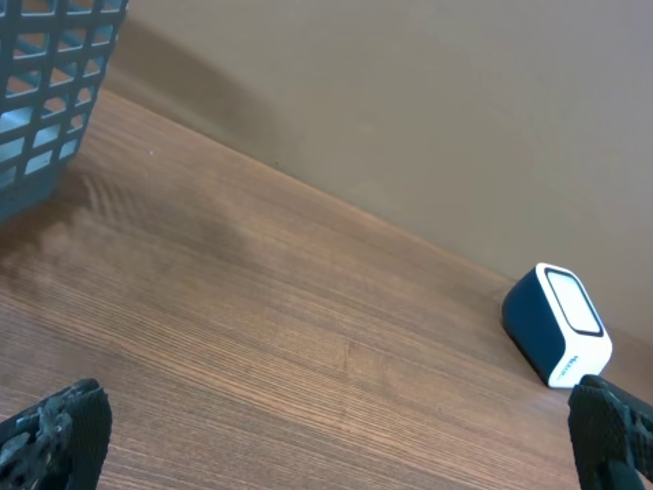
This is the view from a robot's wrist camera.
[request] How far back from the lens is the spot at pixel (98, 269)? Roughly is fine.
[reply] I'd estimate 327 millimeters.
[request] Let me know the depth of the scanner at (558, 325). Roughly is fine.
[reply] Close to 459 millimeters.
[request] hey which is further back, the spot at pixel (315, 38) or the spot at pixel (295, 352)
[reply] Looks like the spot at pixel (315, 38).
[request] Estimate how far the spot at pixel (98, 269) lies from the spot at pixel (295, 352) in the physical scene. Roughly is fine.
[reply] Roughly 158 millimeters in a straight line.
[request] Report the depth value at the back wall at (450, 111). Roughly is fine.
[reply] I'd estimate 565 millimeters.
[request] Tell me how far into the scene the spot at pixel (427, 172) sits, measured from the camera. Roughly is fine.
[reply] It's 609 millimeters away.
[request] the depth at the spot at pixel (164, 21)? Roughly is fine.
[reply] The depth is 542 millimeters.
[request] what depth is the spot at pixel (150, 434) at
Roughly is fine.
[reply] Depth: 248 millimeters.
